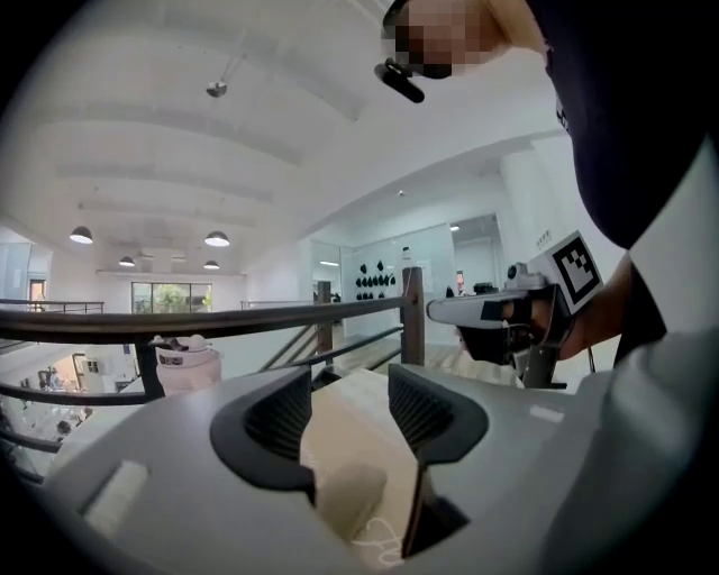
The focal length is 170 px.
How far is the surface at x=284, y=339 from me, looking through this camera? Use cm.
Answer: Approx. 201.4 cm.
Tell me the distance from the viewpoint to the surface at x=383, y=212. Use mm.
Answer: Approx. 4102 mm.
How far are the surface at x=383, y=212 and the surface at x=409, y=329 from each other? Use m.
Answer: Approx. 3.504 m.
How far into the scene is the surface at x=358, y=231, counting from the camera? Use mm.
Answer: Approx. 4690 mm.
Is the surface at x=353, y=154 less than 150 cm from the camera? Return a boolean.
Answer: False
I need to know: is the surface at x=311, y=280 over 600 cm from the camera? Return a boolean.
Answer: False
